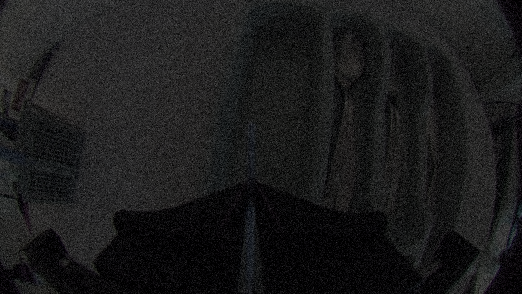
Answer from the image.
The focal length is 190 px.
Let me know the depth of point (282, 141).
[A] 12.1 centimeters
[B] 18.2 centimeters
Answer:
B
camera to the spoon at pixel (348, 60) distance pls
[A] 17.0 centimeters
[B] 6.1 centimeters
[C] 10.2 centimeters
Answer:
A
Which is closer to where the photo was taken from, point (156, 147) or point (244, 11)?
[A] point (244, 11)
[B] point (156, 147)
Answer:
A
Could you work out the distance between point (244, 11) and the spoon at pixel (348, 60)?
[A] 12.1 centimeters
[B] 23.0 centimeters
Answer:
A
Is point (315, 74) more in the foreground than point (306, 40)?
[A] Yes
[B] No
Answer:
A
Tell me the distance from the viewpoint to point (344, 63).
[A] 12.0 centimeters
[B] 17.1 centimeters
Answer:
B
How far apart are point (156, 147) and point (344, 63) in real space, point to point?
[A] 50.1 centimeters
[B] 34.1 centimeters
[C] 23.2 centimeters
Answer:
C
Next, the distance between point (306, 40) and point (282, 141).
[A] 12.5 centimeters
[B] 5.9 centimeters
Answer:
A
